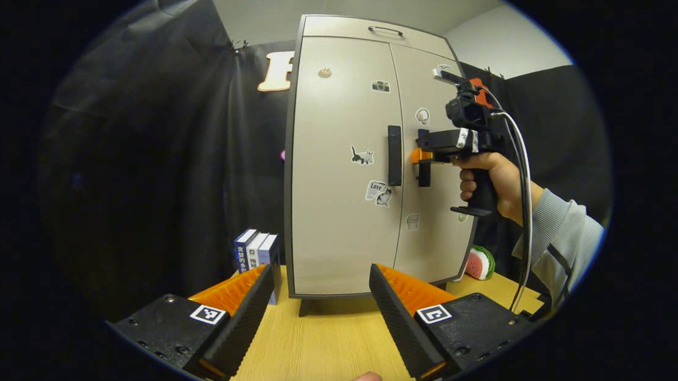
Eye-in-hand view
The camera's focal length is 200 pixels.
From the camera's point of view, is the sticker at pixel (x=376, y=189) more than 0.9 m away?
No.
Tell me which of the spot at pixel (x=463, y=285) and the spot at pixel (x=298, y=43) sits nearer to the lens.
The spot at pixel (x=298, y=43).
Depth of the spot at pixel (x=293, y=131) from the viewer, in metres?
0.391 m.
Which is more close to camera, the spot at pixel (x=239, y=135) or the spot at pixel (x=295, y=301)?
The spot at pixel (x=295, y=301).
whether the spot at pixel (x=259, y=225) is farther from the viewer than the spot at pixel (x=296, y=220)
Yes.
If I drew a straight line from the spot at pixel (x=298, y=43) to the sticker at pixel (x=376, y=189), how long would it be, in metres?
0.479 m.
